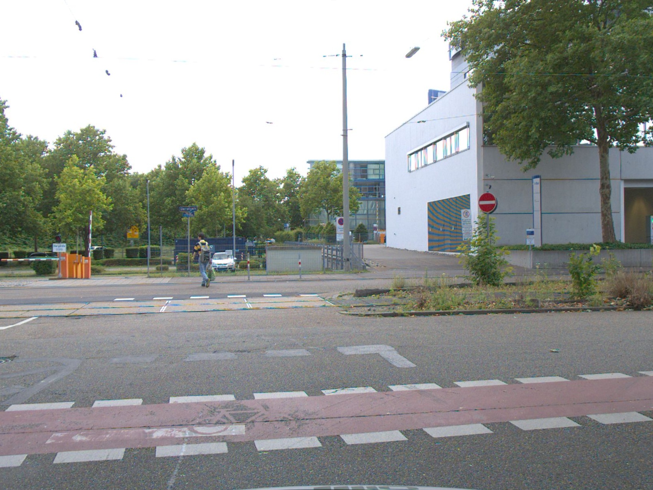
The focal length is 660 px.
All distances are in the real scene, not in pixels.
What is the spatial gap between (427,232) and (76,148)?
4907 cm

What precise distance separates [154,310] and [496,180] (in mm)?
26389

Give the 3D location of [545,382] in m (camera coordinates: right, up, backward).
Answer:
(2.28, -1.37, -6.87)

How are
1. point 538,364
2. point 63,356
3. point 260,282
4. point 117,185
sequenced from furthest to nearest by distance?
point 117,185 → point 260,282 → point 63,356 → point 538,364

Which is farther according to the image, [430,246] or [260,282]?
[430,246]

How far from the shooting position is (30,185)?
6969cm

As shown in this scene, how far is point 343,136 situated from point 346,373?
23.7 m

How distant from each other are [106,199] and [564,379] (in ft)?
213

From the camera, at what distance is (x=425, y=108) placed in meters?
47.3

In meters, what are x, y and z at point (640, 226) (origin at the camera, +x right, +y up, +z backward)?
(23.92, 1.33, -50.08)

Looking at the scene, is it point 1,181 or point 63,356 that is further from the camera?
point 1,181

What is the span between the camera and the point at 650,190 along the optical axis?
160ft

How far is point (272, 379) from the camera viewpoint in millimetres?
7229

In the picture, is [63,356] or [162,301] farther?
[162,301]

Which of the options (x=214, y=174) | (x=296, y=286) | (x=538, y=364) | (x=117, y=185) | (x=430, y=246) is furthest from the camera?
(x=117, y=185)

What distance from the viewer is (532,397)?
620 cm

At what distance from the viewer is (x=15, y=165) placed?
68206mm

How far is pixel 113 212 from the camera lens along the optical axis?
258 ft

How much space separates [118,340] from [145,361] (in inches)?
81.3

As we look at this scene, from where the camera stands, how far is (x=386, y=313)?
13.1 meters

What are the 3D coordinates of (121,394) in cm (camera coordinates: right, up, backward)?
(-206, -143, -664)

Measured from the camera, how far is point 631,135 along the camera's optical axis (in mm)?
35945

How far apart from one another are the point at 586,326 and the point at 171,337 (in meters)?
6.87
